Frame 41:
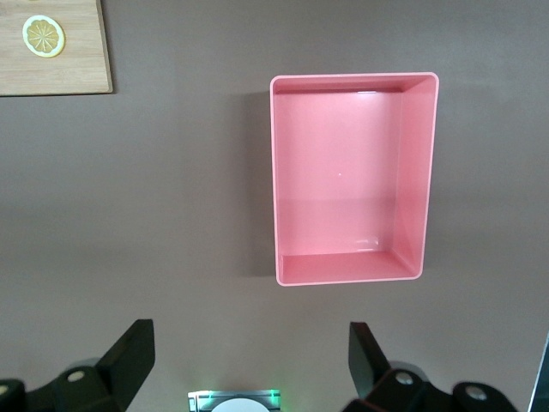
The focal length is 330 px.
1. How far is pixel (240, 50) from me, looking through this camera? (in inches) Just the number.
21.2
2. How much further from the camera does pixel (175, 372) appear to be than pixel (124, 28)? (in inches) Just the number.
6.6
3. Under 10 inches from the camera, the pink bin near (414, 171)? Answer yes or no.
No.
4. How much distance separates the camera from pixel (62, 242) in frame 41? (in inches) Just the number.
23.8
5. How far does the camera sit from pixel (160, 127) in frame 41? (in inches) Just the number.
22.2
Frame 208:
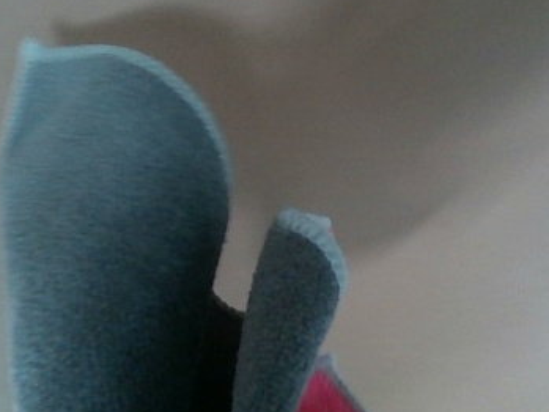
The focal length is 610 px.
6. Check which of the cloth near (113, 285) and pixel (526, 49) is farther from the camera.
pixel (526, 49)
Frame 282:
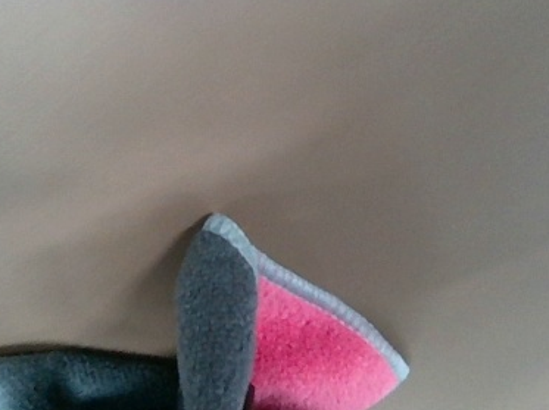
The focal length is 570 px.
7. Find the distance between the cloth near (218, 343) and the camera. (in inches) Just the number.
5.3
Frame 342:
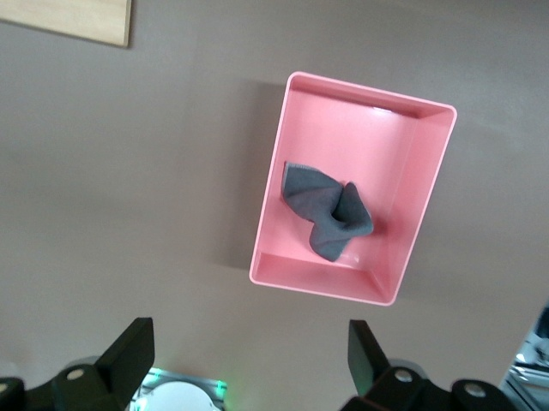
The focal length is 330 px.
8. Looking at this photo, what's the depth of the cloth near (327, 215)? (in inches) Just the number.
20.2
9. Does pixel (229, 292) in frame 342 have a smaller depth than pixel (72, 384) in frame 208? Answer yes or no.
No.
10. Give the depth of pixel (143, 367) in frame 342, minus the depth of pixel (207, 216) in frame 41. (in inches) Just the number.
-18.4
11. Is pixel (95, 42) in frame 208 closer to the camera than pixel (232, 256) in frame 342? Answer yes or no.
Yes.
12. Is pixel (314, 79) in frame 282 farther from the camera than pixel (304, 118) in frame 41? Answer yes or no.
No.
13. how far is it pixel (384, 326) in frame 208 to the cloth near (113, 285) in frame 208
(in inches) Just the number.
8.1
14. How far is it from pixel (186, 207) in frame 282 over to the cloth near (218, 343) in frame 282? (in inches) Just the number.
1.5
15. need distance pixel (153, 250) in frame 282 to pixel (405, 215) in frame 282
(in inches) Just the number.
2.9
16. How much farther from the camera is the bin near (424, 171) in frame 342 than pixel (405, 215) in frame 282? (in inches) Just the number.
13.7
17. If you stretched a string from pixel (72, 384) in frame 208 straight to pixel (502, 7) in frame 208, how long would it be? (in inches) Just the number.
7.8
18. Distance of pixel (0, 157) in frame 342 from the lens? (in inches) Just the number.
22.2
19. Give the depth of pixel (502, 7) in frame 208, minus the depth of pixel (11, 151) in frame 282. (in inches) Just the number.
3.6
